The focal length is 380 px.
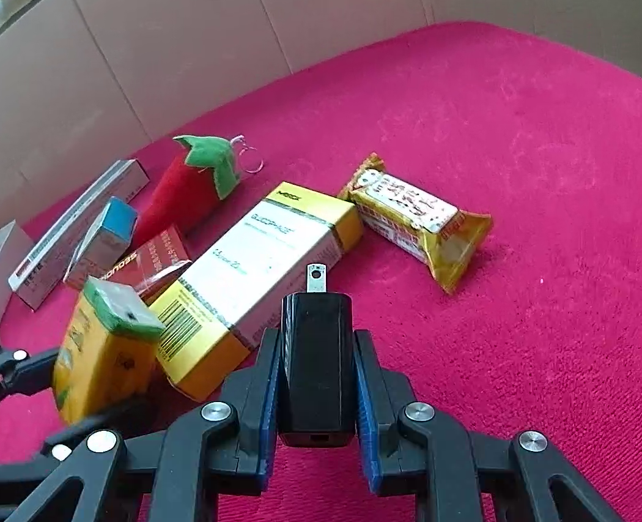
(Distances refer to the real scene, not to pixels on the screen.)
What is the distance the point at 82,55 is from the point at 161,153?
0.168 m

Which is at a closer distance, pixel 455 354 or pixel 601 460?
pixel 601 460

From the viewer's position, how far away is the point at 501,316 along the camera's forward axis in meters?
0.135

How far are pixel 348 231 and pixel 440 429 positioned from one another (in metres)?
0.117

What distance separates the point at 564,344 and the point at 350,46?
42.5 centimetres

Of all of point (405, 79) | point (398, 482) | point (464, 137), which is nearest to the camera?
point (398, 482)

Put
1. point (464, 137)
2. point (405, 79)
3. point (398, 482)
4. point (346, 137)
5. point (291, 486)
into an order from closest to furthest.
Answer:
point (398, 482)
point (291, 486)
point (464, 137)
point (346, 137)
point (405, 79)

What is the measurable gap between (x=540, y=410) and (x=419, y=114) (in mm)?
220

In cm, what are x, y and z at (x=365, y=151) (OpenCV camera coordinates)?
(3.0, -7.3, 24.6)

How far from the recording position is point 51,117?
362 mm

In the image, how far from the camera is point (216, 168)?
0.229m

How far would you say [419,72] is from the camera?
1.027ft

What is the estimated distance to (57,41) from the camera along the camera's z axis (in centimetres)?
30.8

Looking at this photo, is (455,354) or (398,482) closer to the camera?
(398,482)

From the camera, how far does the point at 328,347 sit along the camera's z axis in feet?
0.327

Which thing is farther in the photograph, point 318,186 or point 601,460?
point 318,186

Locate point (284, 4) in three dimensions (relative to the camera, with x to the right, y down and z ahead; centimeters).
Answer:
(-4.2, -29.6, 36.3)

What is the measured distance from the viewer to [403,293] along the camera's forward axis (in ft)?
0.521

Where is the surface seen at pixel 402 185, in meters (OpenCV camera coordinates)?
(0.038, -0.034, 0.169)

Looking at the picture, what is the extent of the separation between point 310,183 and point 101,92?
32.7 centimetres

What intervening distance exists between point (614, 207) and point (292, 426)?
175mm

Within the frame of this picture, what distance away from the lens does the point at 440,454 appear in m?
0.066

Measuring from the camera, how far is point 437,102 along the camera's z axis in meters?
0.262
